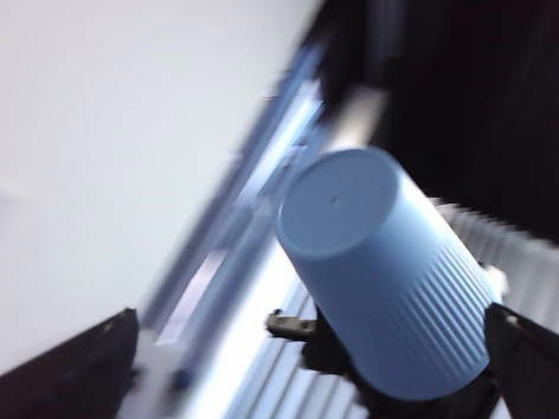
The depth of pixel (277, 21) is 154.7 cm.
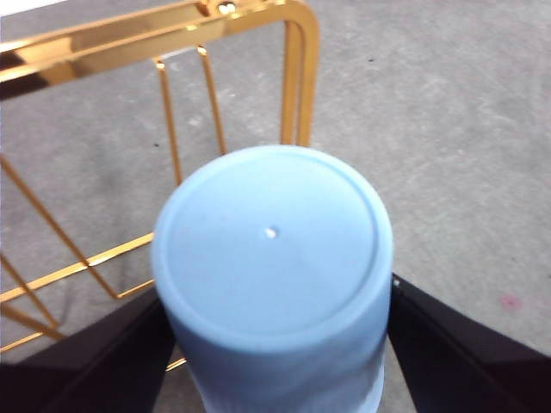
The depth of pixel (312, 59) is 13.4 cm.
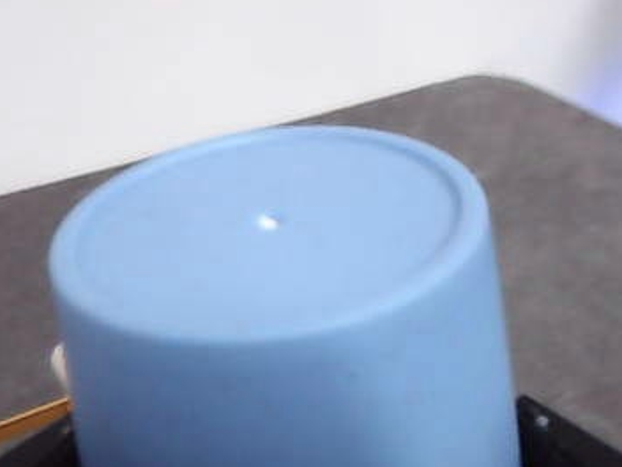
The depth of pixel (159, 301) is 9.1 cm.
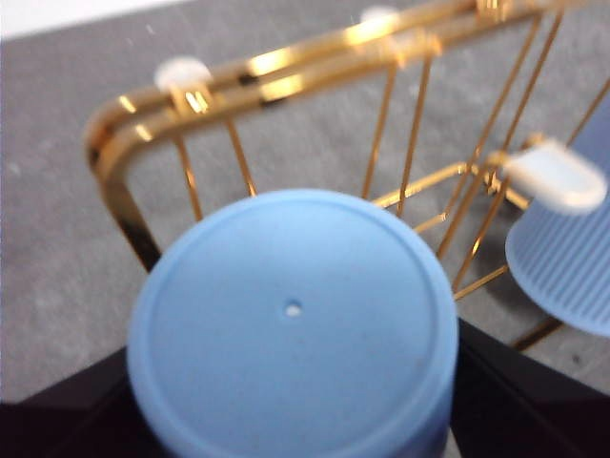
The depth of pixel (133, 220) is 10.0 cm.
